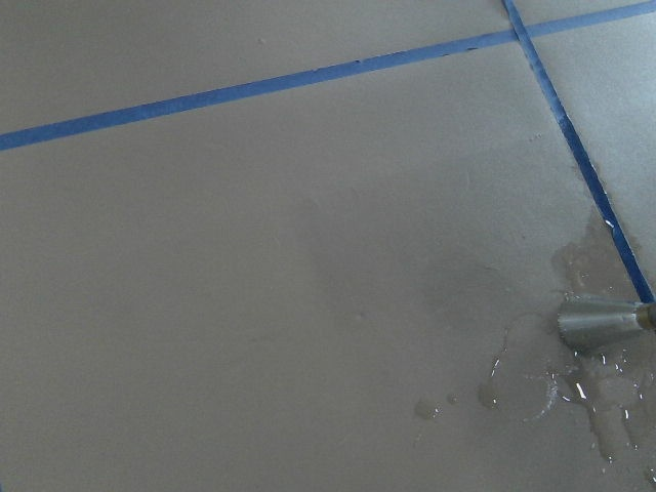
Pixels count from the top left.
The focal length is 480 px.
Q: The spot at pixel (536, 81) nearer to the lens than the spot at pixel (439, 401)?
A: No.
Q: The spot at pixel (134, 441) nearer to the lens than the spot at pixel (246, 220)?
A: Yes.
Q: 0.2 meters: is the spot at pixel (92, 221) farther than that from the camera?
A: Yes.
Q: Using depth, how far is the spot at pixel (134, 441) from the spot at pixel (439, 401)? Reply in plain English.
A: Around 0.171 meters.
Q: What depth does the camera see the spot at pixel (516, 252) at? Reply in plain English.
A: Around 0.316 meters.
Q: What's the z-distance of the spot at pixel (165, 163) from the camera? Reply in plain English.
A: Around 0.287 meters.
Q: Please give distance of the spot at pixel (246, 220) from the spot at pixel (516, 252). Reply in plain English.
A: It's about 0.177 meters.
